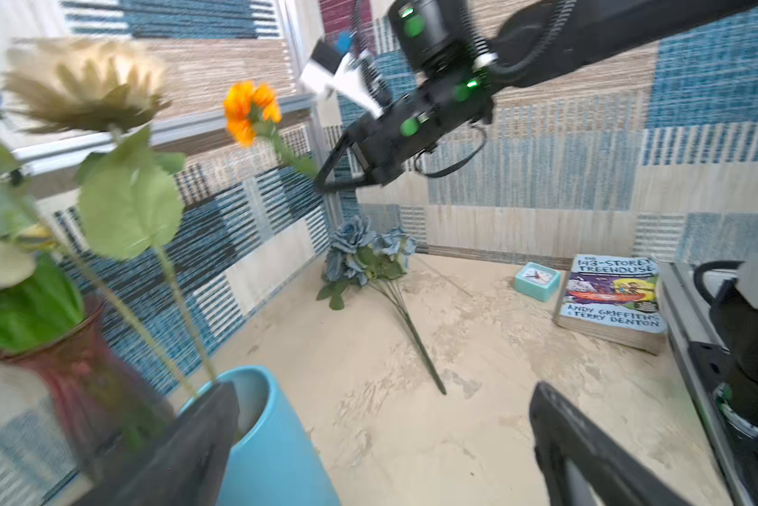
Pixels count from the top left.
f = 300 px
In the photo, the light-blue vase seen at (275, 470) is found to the left of the gripper.
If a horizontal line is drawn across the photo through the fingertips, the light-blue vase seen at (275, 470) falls below it.
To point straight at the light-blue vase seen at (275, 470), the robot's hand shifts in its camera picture down.
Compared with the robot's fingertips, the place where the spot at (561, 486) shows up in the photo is lower.
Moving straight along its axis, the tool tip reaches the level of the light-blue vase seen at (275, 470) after 2.0 inches.
